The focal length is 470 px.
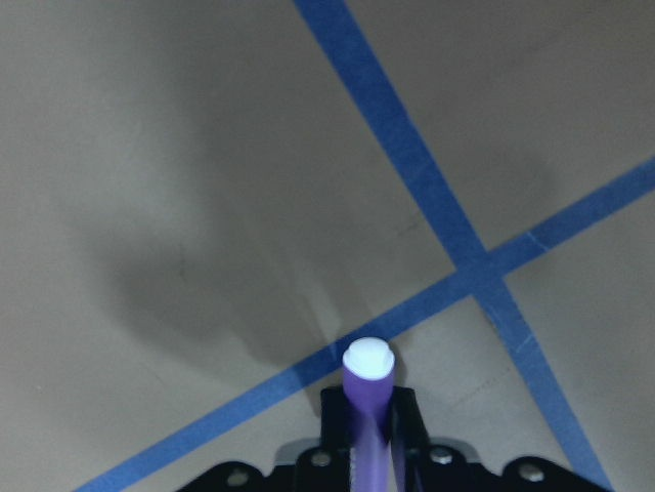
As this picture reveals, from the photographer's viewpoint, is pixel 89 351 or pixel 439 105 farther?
pixel 89 351

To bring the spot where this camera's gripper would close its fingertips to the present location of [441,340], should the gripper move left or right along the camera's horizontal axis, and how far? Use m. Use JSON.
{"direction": "right", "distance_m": 0.023}

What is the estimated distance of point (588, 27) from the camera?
0.12 metres

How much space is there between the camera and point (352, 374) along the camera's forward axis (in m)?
0.14

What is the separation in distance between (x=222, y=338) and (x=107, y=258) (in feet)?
0.13

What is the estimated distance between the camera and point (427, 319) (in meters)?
0.15

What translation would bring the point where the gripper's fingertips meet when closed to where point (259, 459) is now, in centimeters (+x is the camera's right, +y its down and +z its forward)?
(-3.7, 1.7, 0.6)

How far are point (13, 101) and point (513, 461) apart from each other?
0.14 meters

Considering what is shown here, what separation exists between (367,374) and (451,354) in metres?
0.03

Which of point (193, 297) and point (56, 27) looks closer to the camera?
point (56, 27)

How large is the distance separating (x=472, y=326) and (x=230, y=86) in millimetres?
101

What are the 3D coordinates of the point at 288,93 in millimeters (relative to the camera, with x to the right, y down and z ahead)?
(-10, -38, 117)

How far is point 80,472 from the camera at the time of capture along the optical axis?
6.38 inches

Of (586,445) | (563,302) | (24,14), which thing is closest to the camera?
(24,14)

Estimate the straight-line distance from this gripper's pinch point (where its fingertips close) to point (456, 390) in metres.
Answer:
0.03

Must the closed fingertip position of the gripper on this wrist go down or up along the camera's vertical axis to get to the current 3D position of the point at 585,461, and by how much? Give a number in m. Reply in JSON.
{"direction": "down", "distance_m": 0.025}

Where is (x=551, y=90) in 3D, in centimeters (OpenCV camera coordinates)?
(5.7, -4.1, 12.3)

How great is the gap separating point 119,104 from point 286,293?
0.219ft

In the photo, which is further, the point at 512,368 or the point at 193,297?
the point at 512,368

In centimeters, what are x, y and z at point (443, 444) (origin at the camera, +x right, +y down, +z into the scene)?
(2.8, 4.8, 11.6)

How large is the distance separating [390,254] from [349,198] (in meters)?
0.02

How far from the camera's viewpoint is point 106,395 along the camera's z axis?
0.15 meters

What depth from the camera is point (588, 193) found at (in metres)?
0.14

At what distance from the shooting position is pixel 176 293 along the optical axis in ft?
0.45

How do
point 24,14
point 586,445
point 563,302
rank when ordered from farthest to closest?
point 586,445 > point 563,302 > point 24,14

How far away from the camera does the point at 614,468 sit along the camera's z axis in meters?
0.19

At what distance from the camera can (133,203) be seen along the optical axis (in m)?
0.12
